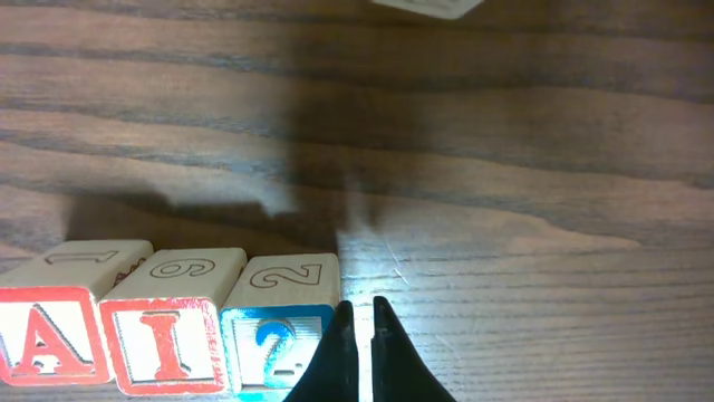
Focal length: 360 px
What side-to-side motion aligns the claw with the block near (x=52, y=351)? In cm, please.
8 centimeters to the left

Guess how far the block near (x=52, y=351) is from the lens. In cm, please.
roughly 9 centimeters

